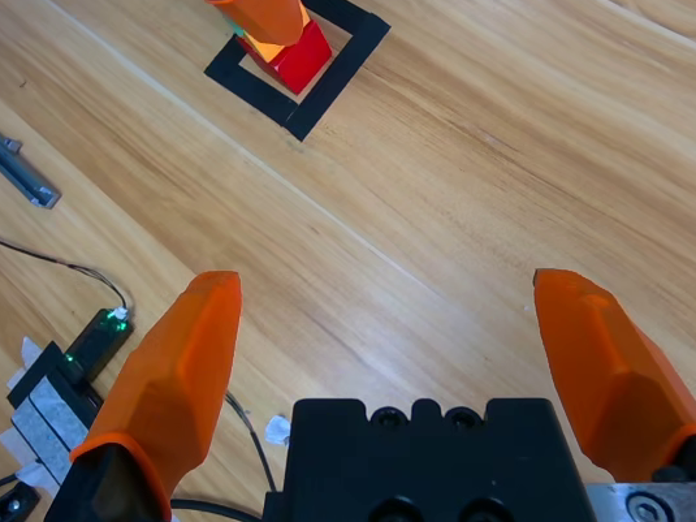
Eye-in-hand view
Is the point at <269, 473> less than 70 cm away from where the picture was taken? yep
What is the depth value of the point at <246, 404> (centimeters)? Somewhere near 34.0 cm.
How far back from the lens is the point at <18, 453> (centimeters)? I'd say 37.7 cm.
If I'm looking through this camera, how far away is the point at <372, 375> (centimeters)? I'd estimate 32.1 cm.
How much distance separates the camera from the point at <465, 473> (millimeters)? That's 72 mm.
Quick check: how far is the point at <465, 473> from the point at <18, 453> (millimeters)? It comes to 413 mm.
